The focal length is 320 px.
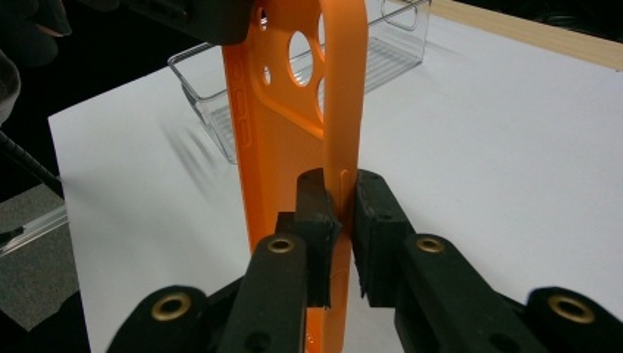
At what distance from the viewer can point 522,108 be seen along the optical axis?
0.967 feet

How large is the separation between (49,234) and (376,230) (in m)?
1.554

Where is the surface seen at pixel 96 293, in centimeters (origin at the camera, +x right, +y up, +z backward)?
(-15.5, -8.5, -22.9)

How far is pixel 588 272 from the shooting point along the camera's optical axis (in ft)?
0.626

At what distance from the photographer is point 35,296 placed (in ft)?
3.448

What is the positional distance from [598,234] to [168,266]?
0.967ft

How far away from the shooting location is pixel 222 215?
259 millimetres

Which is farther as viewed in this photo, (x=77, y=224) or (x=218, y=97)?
(x=77, y=224)

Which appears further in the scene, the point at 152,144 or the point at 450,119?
the point at 152,144

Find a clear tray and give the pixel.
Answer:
(390, 50)

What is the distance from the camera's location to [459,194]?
0.241 m

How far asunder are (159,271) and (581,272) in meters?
0.278

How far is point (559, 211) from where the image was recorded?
0.221m

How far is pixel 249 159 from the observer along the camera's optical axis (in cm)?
14.4

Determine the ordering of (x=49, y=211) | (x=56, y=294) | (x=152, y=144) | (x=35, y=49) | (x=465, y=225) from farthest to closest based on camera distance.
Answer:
(x=49, y=211) > (x=56, y=294) > (x=152, y=144) > (x=465, y=225) > (x=35, y=49)

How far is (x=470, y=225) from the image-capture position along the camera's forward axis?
223mm

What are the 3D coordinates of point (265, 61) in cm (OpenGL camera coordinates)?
(-1.4, 3.6, -10.0)

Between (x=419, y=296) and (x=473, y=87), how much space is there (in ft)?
1.058
